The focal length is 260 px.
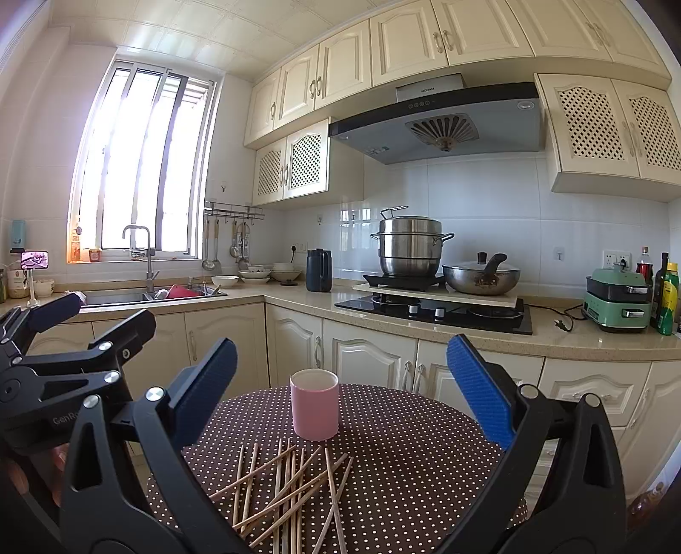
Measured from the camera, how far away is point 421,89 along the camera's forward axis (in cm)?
92.0

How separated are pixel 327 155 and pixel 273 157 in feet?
1.73

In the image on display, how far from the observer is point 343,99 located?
113.4 cm

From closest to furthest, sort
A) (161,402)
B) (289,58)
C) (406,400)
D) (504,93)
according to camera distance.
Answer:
(161,402), (406,400), (504,93), (289,58)

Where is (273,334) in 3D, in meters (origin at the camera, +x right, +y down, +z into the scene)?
(-0.352, 0.363, 1.276)

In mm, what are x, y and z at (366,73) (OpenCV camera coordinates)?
(119, -915, 1022)

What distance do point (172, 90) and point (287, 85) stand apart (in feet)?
2.89

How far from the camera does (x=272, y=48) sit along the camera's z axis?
129.6 cm

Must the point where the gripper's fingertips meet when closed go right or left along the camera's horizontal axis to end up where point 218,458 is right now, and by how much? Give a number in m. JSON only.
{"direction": "left", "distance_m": 0.198}

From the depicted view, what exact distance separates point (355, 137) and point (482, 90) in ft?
2.00

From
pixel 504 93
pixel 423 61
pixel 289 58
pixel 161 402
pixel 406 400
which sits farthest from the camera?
pixel 289 58

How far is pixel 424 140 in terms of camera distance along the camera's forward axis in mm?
1103

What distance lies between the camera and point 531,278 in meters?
1.00

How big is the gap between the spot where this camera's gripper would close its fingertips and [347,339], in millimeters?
875

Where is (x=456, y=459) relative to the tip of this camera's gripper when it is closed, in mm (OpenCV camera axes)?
(184, 282, 178)

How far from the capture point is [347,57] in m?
1.09

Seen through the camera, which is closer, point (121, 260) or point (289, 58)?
point (121, 260)

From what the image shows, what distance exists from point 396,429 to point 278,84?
1.95m

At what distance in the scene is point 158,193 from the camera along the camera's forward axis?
135.9cm

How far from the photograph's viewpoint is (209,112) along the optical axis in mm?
1531

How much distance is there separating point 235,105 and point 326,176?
3.487ft

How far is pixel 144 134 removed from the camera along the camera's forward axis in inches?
47.28

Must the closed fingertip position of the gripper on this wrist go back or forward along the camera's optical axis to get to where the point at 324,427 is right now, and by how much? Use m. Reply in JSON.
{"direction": "forward", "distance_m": 0.254}

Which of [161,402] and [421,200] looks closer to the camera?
[161,402]

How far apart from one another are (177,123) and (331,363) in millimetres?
1823

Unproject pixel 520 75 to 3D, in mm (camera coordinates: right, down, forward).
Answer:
(730, -769, 672)

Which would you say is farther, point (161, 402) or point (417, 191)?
point (417, 191)
